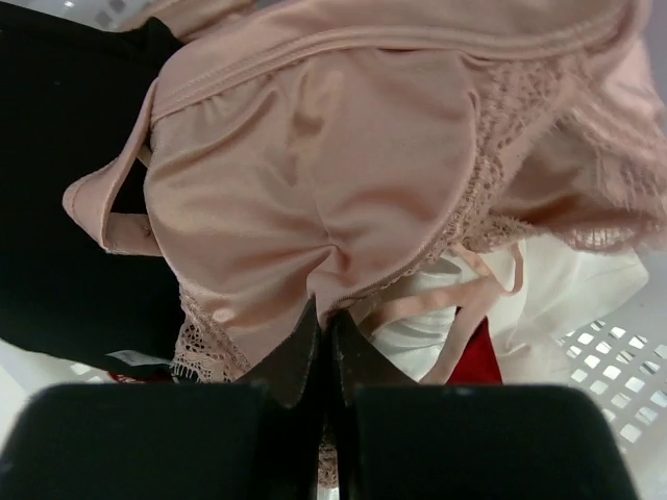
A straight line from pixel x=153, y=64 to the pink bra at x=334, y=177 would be 100mm long.
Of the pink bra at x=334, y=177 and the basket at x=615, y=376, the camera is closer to the pink bra.
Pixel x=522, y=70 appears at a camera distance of 115mm.
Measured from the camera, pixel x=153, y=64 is 168mm away.
